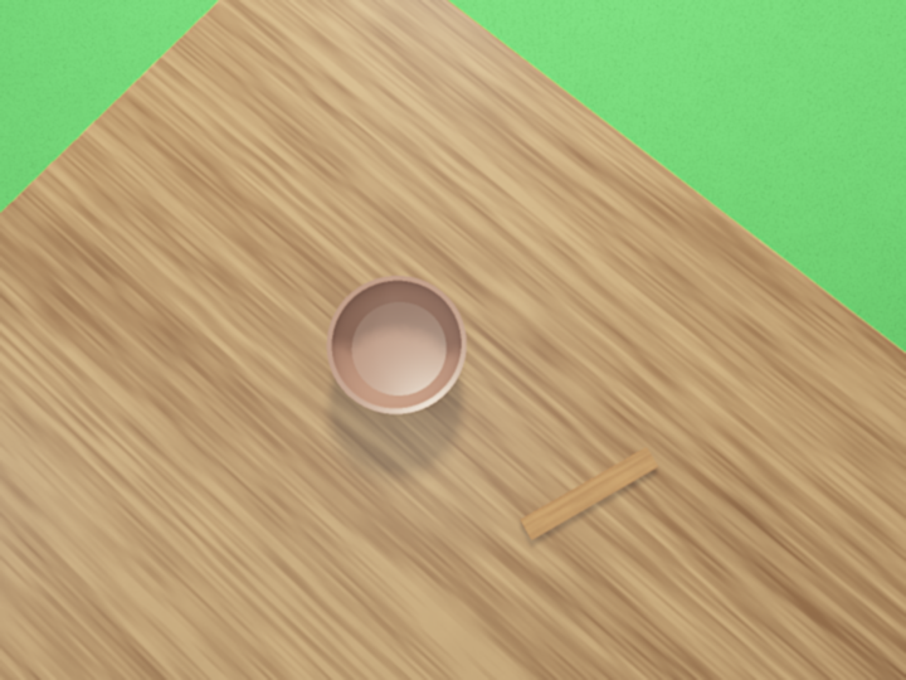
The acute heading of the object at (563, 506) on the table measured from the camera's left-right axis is 29°.
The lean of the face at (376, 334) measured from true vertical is 90°.
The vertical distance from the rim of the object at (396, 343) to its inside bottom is 1.8 cm.
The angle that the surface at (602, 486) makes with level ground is 0°.
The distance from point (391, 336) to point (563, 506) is 14.6 cm.
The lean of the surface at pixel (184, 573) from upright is 90°.
